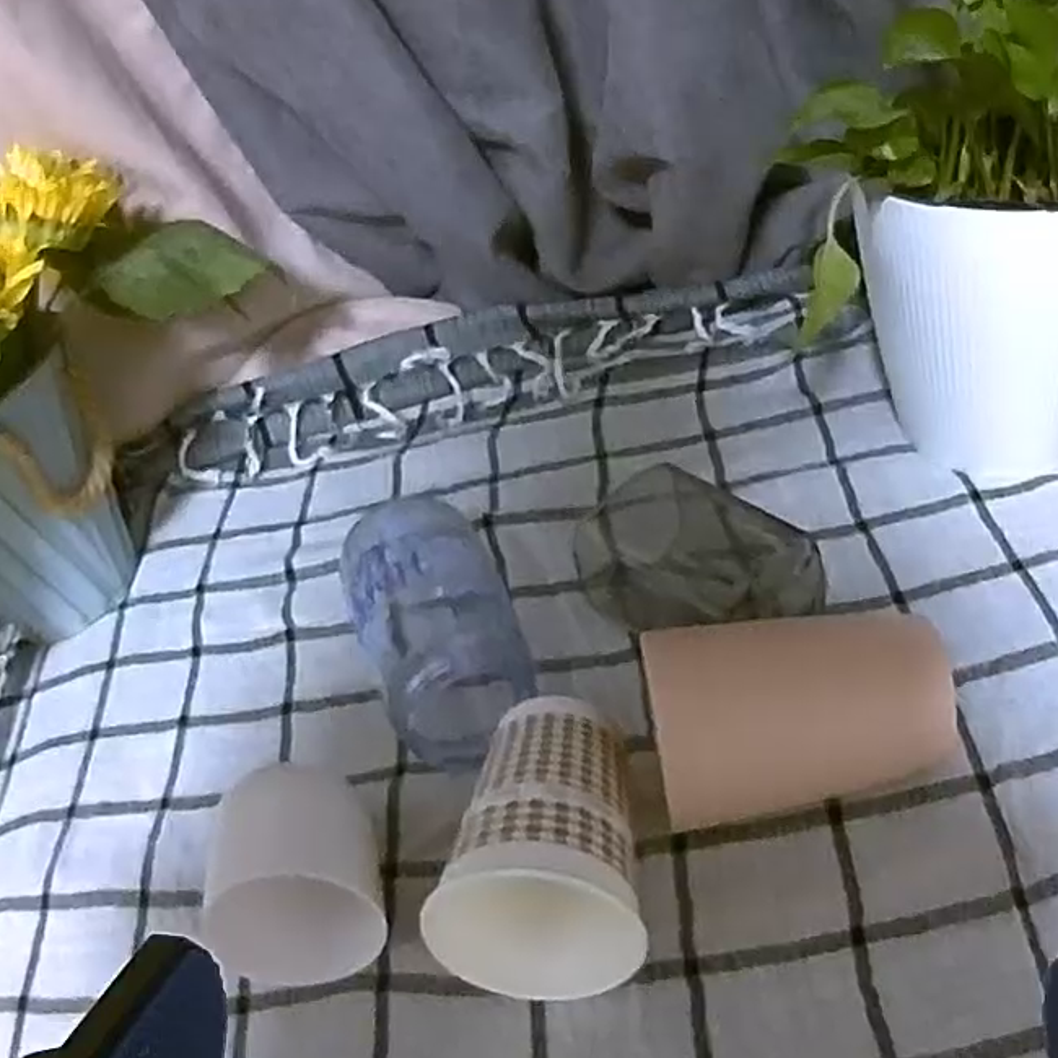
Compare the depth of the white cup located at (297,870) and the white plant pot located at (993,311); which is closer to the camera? The white cup
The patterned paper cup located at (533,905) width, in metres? 0.061 m
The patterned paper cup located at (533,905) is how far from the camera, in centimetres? 31.6 cm
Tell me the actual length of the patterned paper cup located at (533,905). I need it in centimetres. 10.3 cm
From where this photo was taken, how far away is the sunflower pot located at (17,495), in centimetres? 47.1 cm
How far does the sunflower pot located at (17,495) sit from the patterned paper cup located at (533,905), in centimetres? 38.2 cm
